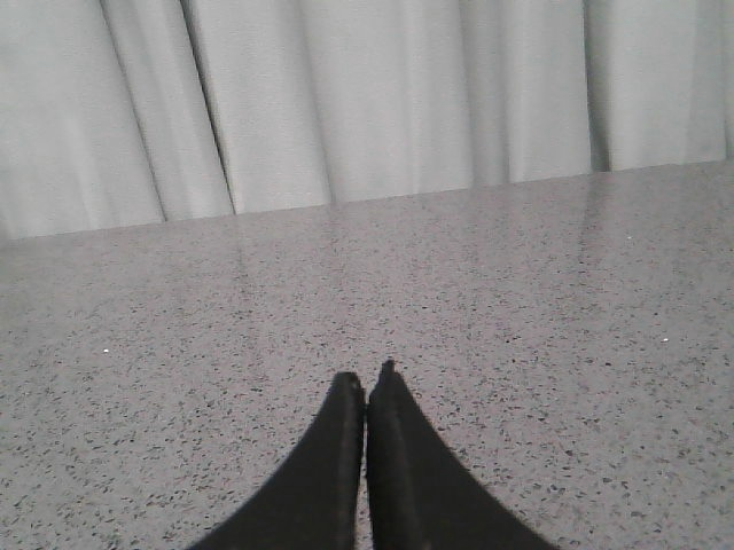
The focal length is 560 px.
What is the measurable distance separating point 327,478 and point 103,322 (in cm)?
36.4

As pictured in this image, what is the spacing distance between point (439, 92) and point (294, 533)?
54.4cm

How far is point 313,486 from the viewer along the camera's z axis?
0.240 ft

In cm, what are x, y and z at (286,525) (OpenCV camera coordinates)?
(-0.9, 3.1, 6.5)

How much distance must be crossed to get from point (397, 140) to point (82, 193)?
320 mm

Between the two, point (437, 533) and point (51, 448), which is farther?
point (51, 448)

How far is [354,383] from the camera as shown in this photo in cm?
10.7

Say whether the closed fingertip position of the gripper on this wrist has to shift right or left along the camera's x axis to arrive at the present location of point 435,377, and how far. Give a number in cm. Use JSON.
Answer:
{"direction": "right", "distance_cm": 3.5}

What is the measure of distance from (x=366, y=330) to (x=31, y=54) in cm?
41.3

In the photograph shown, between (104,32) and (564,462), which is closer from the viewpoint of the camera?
(564,462)

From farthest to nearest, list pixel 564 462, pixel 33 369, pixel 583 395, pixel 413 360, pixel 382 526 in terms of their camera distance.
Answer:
pixel 33 369
pixel 413 360
pixel 583 395
pixel 564 462
pixel 382 526

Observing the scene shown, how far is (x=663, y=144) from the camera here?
2.034ft

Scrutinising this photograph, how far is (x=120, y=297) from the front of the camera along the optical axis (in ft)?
1.41

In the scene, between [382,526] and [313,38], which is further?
[313,38]

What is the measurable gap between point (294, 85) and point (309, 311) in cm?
27.0

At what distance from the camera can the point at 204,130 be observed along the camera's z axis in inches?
21.81

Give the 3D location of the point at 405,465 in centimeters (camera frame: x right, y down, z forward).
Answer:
(0.5, 3.0, 7.9)

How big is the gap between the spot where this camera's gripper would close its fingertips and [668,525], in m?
0.15

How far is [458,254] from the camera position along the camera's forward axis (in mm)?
446

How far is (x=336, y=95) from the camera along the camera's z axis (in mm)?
588

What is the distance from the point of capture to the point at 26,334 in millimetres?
389

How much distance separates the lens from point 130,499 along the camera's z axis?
9.27 inches

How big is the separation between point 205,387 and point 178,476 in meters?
0.07

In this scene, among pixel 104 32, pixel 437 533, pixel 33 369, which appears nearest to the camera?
pixel 437 533

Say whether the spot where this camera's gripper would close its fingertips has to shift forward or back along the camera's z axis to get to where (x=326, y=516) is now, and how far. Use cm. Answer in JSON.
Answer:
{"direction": "back", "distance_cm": 5.0}

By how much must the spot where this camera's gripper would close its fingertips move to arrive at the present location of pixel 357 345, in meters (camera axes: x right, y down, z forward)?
(-0.006, 0.022, 0.216)

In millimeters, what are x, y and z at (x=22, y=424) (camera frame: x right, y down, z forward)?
(-177, 88, 292)
